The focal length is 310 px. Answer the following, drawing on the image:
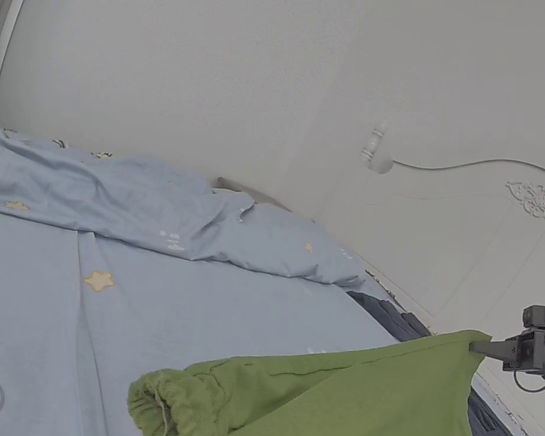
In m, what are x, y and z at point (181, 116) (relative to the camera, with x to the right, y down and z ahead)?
(-0.409, -0.498, 1.442)

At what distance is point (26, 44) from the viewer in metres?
0.95

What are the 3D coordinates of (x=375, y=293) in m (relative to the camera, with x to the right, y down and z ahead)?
(0.325, 0.220, 0.940)

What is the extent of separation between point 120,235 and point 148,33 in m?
1.22

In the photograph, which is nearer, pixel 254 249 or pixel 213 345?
pixel 213 345

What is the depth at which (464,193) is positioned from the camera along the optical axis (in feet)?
3.45

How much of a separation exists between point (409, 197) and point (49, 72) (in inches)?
59.35

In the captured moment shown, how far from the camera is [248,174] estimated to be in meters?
1.77

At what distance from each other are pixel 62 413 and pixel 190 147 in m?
1.49

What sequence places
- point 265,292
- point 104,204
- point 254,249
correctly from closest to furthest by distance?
point 104,204 → point 265,292 → point 254,249

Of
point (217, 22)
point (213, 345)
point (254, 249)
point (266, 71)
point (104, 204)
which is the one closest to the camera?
point (213, 345)

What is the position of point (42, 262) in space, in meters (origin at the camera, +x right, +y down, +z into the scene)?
(-0.238, 0.035, 0.262)

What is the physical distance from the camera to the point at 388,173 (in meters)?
1.31

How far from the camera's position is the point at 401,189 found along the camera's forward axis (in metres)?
1.25

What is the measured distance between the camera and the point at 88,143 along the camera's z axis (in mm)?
1238

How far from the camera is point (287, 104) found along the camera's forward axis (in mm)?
1728

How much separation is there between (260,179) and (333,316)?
1338 millimetres

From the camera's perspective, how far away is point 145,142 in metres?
1.39

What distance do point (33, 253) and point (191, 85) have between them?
1.33 meters

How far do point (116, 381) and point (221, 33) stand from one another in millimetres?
1576

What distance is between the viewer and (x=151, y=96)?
1327mm

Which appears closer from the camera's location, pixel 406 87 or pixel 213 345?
pixel 213 345
